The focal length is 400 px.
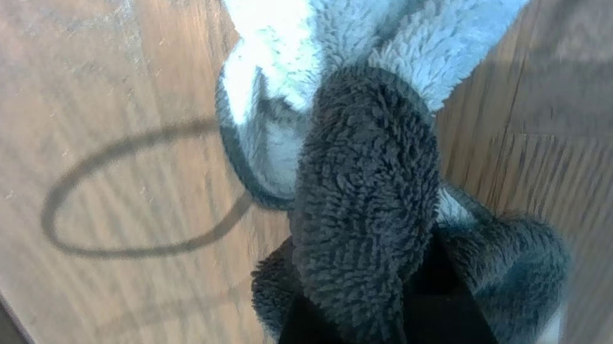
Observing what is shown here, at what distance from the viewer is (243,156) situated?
137 mm

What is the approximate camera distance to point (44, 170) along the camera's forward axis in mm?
171

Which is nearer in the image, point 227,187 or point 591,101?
point 591,101

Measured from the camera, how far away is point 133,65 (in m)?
0.141

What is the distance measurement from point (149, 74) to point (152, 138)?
2.5cm

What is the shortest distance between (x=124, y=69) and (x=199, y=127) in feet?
0.101

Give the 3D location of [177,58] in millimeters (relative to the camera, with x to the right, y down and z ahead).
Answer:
(-43, -38, 138)

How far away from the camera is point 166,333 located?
0.224m

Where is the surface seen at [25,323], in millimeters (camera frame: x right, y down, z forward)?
(-160, 87, 233)

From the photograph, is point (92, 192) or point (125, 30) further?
point (92, 192)

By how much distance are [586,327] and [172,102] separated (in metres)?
0.211

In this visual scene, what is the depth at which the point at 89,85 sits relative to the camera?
148 millimetres

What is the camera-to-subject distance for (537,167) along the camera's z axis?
139mm

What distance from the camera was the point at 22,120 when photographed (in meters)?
0.159

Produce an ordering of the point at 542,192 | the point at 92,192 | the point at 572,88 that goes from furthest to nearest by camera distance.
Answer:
1. the point at 92,192
2. the point at 542,192
3. the point at 572,88

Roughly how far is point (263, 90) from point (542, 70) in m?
0.088

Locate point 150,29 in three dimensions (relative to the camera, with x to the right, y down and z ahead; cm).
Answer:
(-5.0, -4.6, 13.4)

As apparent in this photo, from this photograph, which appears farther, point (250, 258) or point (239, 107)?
point (250, 258)

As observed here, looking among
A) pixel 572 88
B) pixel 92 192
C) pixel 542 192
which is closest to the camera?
pixel 572 88

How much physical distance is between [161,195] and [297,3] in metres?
0.102

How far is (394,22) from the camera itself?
0.328 ft

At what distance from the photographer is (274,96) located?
127mm

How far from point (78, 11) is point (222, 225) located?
92 millimetres
